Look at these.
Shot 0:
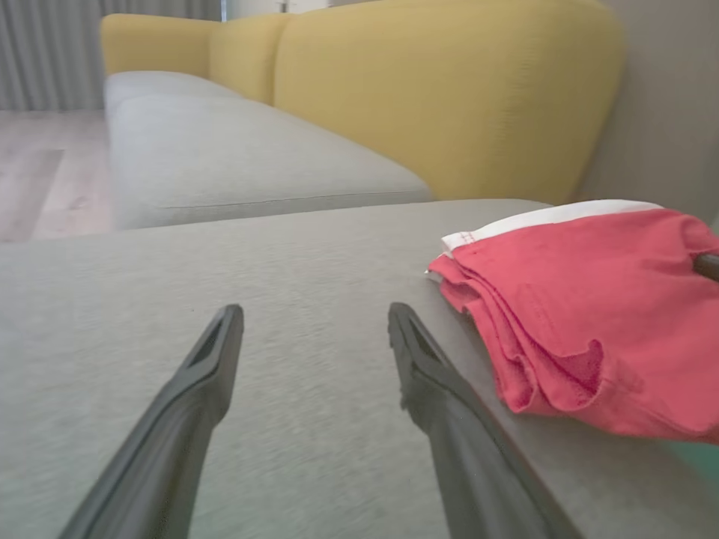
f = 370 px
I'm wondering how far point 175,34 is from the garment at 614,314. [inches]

Around 108.5 inches

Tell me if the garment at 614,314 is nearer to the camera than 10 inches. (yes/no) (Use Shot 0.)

Yes

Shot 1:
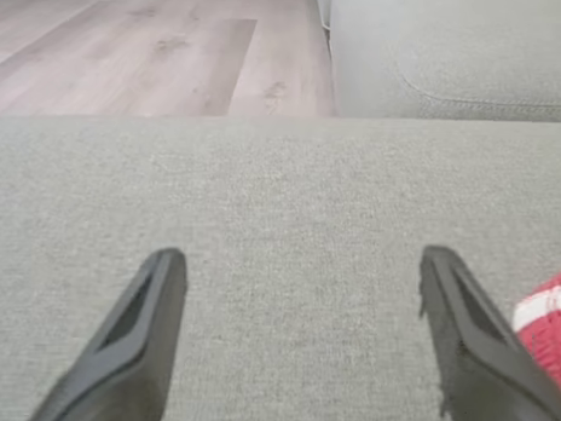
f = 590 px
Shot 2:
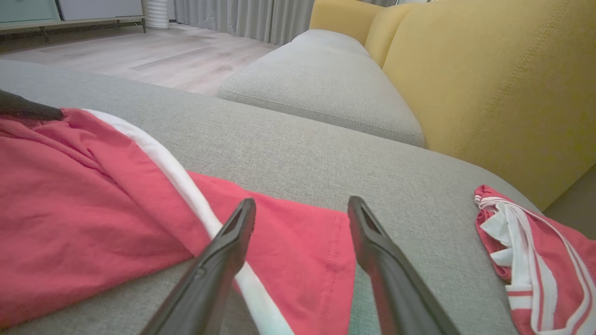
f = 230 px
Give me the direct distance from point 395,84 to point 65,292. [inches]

Around 46.0 inches

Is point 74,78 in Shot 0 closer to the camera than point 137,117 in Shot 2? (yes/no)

No

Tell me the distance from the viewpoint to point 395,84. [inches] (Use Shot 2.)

Around 39.7 inches

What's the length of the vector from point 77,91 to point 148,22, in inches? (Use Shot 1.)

Around 31.5 inches

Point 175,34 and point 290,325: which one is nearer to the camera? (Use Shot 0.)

Point 290,325

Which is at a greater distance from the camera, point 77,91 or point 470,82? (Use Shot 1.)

Point 77,91

